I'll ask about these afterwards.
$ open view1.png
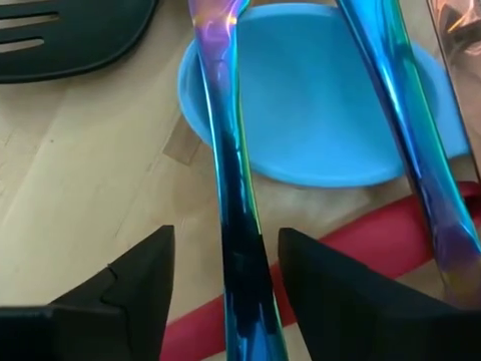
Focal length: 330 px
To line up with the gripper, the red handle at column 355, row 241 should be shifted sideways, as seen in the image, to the left.
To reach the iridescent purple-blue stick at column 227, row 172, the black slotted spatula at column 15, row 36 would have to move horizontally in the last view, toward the right.
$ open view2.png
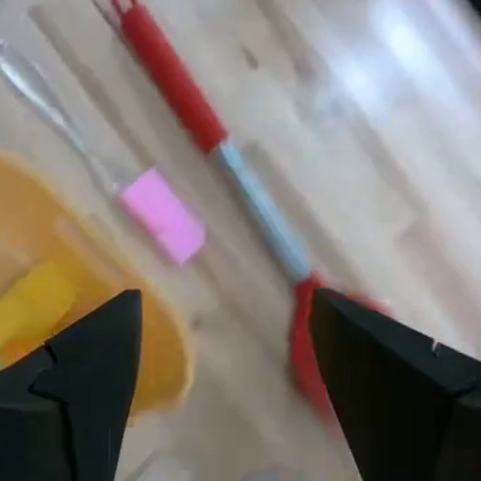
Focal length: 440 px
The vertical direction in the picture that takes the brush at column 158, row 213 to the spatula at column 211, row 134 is up.
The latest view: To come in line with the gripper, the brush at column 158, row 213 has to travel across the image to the right.
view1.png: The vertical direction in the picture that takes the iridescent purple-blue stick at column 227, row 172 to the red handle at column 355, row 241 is down.
